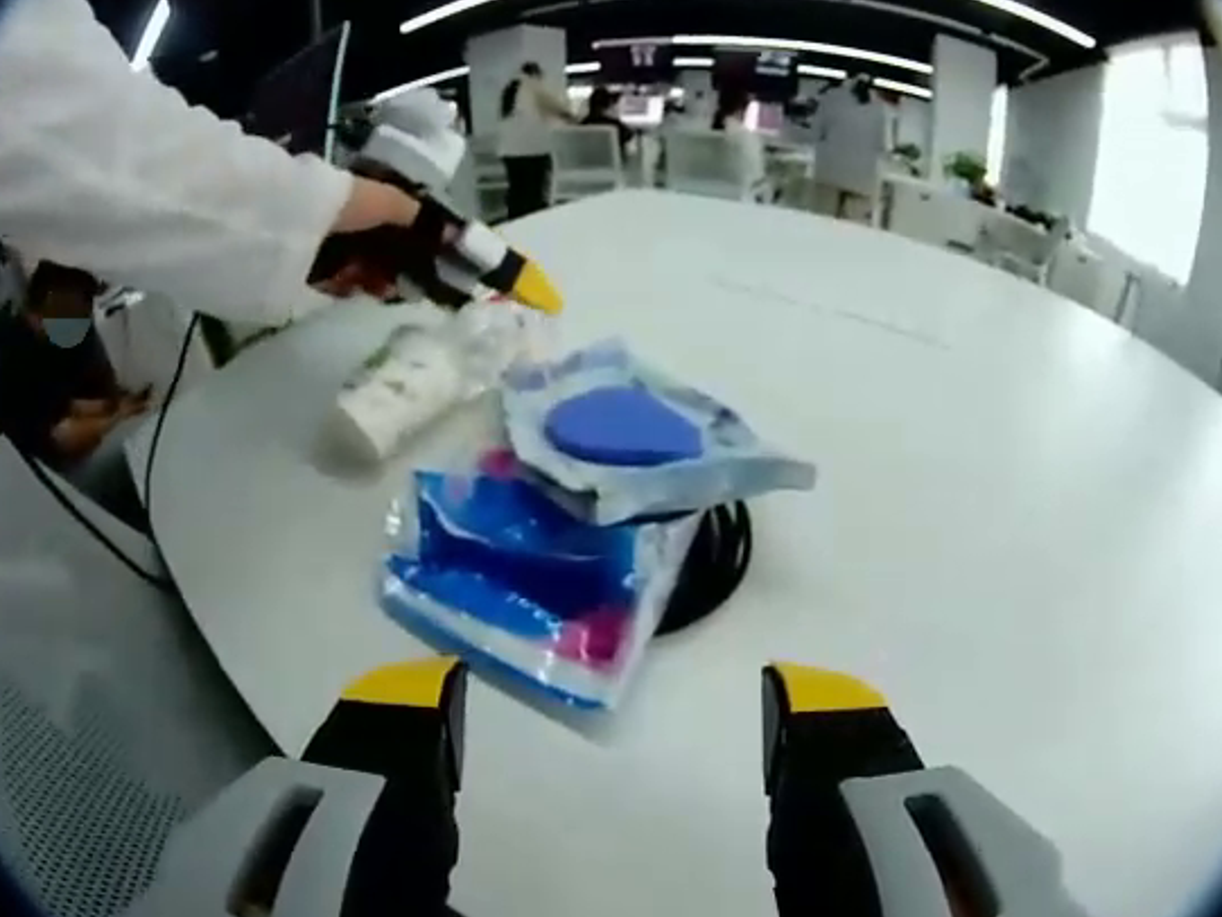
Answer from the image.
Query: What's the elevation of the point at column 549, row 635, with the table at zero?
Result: 1.7 centimetres
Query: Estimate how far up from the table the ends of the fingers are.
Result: 6.7 centimetres
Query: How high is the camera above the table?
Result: 19.0 centimetres
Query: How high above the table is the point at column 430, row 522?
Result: 2.8 centimetres
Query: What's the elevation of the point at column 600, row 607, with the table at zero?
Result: 2.8 centimetres
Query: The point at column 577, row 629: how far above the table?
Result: 1.9 centimetres
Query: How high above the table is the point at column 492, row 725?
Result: 0.0 centimetres
